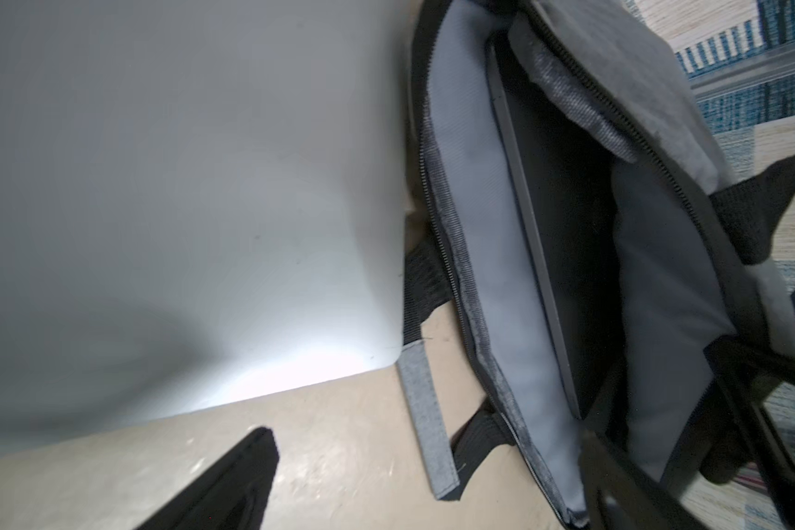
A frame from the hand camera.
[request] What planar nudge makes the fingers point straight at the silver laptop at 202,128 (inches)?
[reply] 3.3 to the left, then 3.2 up
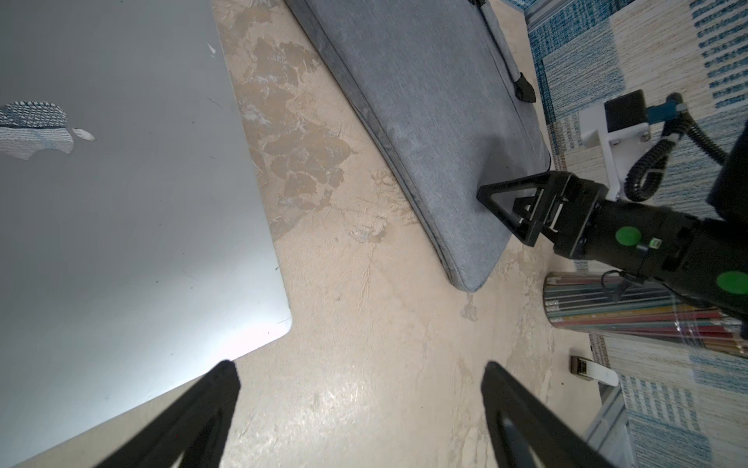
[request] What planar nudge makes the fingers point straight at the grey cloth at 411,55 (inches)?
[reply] 1.8 to the right, then 4.5 up
